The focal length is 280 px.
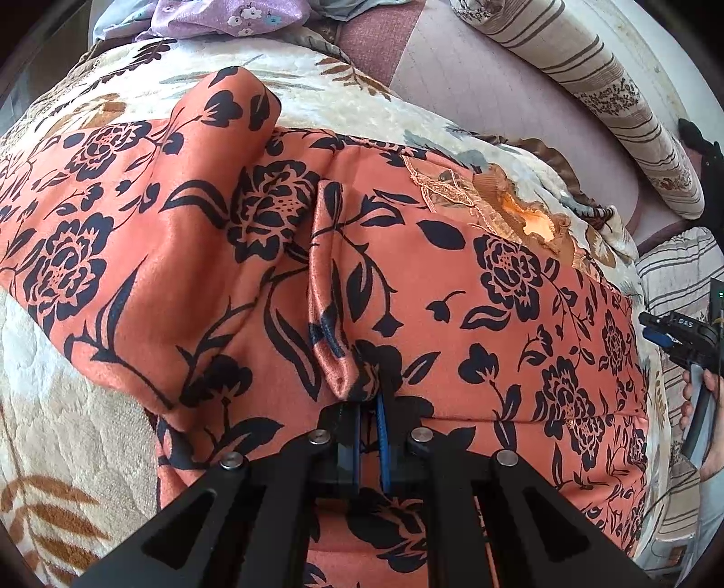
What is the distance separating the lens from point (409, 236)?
146 mm

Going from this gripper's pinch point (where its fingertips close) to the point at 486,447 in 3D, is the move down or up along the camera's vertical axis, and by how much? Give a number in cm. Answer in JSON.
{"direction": "down", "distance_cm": 3.3}

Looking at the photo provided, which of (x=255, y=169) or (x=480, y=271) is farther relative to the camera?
(x=480, y=271)

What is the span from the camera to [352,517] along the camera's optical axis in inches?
3.01

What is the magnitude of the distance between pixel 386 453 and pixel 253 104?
0.536ft

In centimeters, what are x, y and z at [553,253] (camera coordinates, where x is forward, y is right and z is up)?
(21.7, 18.6, 5.5)

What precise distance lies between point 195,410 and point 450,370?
0.107 metres

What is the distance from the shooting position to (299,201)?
123mm

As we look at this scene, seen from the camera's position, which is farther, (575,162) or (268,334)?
(575,162)

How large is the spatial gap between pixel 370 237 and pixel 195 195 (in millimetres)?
87

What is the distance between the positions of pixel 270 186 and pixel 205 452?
0.120 meters

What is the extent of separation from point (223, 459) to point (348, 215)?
124 mm

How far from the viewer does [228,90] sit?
0.091m

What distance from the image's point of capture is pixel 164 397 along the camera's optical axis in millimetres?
63

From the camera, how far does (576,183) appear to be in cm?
32.1

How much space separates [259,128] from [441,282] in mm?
127

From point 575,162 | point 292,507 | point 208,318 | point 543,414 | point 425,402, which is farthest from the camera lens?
point 575,162

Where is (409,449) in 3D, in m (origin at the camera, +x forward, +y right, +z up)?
(0.073, 0.014, -0.041)

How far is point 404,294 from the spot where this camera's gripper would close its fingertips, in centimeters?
4.8

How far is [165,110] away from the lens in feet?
0.458

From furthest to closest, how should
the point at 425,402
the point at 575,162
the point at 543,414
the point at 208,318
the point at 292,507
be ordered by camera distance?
the point at 575,162 > the point at 543,414 > the point at 425,402 > the point at 208,318 > the point at 292,507

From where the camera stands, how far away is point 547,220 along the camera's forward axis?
237 millimetres

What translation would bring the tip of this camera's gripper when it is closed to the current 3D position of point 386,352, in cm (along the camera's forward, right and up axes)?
(-1.3, 1.1, 1.7)

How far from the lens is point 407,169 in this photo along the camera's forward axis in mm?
181

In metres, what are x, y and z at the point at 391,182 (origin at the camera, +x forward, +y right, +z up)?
(0.169, 0.021, 0.084)

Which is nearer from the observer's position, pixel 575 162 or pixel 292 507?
pixel 292 507

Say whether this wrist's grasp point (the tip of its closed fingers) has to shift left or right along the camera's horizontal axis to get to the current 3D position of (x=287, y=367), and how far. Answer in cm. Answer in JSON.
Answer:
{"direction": "left", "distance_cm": 2.7}
